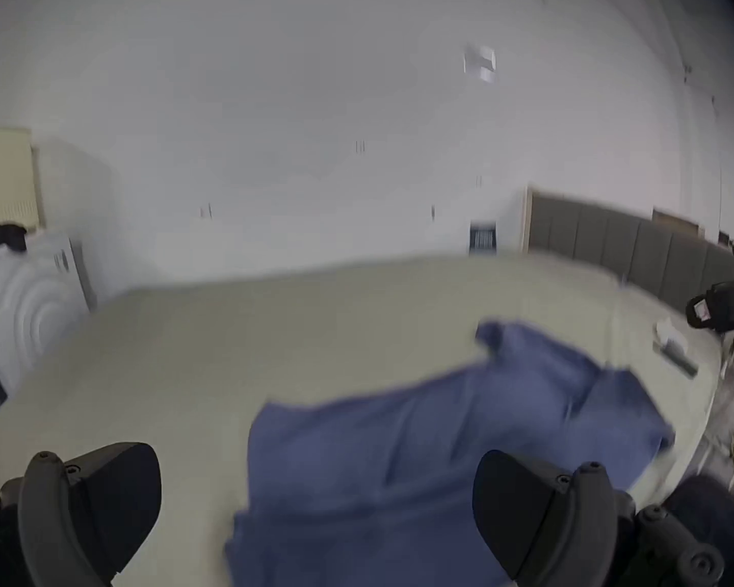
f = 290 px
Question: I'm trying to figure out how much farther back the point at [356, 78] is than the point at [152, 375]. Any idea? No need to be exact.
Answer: 55 cm behind.

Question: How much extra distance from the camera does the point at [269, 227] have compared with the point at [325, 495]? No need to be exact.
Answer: Close to 82 cm.

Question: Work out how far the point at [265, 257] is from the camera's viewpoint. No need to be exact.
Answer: Its depth is about 112 cm.

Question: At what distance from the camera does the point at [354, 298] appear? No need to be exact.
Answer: Looks like 81 cm.

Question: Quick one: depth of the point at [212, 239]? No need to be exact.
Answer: 103 cm, roughly.

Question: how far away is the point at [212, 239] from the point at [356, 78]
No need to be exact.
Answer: 89 cm or so.

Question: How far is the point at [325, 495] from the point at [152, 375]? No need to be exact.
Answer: About 41 cm apart.

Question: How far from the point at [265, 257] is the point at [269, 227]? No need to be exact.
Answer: That's roughly 12 cm.

